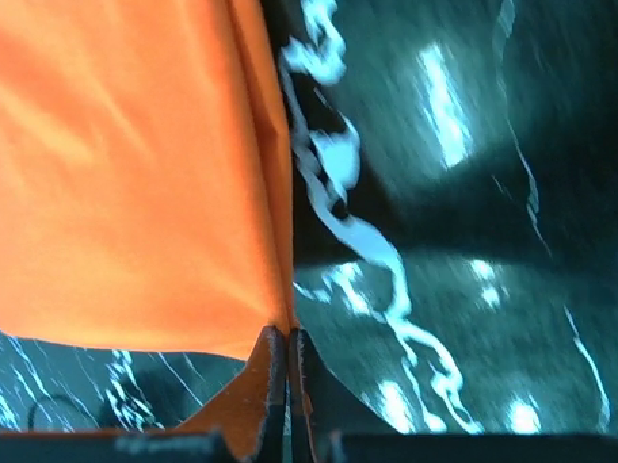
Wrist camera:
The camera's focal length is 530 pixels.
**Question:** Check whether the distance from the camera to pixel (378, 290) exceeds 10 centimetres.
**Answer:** Yes.

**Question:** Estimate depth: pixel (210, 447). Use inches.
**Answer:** Approximately 1.4 inches.

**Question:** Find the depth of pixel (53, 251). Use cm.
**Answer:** Approximately 22.3 centimetres.

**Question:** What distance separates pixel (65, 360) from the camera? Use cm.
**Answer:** Approximately 34.6 centimetres.

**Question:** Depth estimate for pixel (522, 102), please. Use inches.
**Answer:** Approximately 4.9 inches.

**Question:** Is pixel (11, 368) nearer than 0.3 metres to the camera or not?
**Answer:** No.

